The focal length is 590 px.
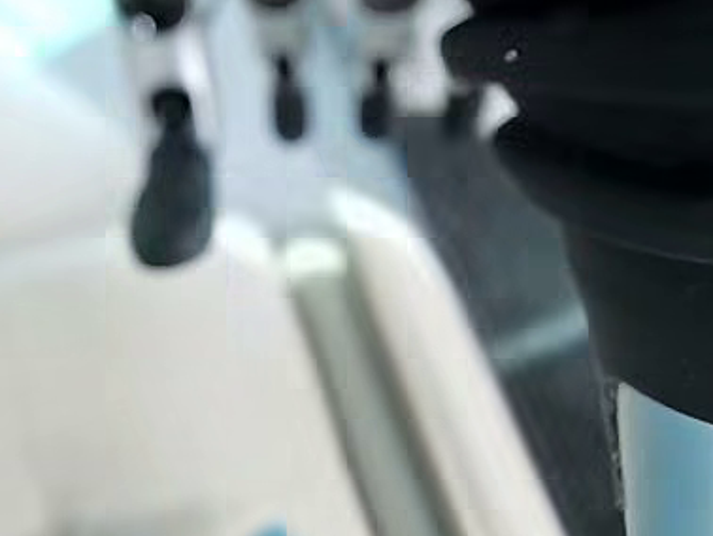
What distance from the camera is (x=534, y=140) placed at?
78 mm

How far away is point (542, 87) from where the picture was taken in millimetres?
68

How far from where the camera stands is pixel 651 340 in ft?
0.299

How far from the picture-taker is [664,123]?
64 mm

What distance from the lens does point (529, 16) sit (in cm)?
6.5

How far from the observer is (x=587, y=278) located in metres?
0.094

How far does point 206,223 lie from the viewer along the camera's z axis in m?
0.148

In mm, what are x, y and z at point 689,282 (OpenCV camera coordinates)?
(46, 2, 82)

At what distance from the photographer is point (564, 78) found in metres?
0.065

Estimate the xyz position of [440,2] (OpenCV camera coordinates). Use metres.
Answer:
(0.016, -0.052, 0.113)

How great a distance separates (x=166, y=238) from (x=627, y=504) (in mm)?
115

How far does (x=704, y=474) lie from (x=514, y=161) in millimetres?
62

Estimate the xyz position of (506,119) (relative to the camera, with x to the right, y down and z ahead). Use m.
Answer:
(0.023, -0.022, 0.088)

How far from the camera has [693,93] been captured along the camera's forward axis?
0.059 meters
